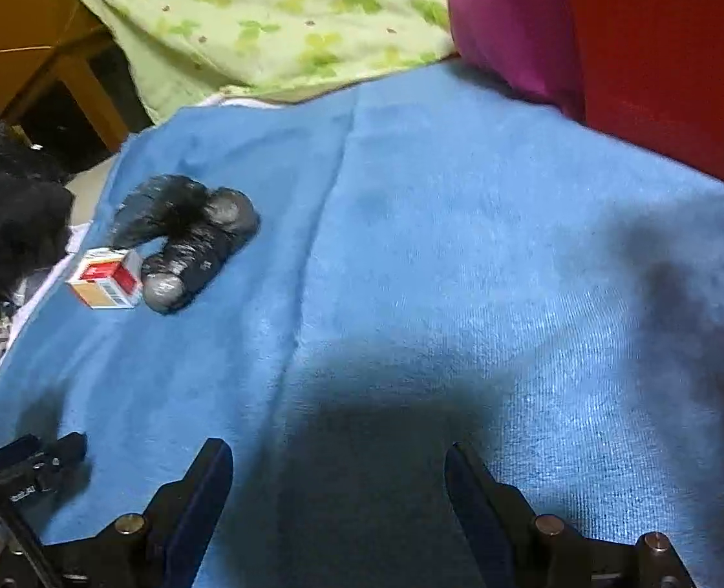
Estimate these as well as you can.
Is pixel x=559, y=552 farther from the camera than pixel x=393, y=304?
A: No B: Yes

A

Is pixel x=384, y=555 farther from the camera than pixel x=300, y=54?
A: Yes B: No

B

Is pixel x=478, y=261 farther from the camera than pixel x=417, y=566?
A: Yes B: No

A

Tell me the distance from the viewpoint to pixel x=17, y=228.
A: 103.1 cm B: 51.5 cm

B

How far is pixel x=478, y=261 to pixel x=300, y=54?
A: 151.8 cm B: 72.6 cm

B

